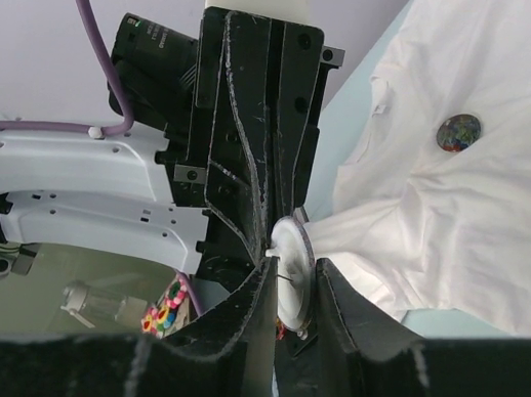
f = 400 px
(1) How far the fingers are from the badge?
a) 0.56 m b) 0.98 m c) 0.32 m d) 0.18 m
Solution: c)
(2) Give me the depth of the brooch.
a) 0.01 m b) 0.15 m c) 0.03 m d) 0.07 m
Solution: b)
